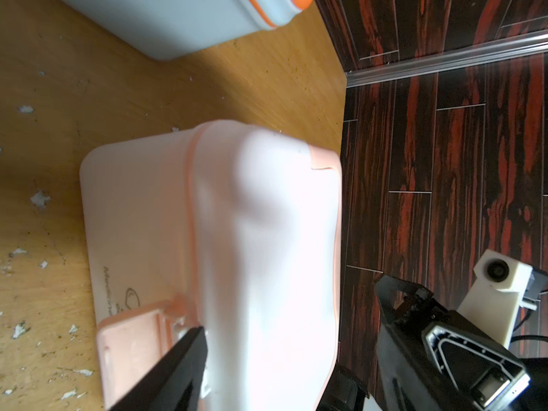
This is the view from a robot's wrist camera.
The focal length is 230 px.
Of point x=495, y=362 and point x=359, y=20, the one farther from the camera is point x=359, y=20.
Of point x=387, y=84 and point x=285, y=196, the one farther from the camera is point x=387, y=84.
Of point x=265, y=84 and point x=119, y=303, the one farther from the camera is point x=265, y=84.
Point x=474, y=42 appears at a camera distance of 57.1 centimetres.
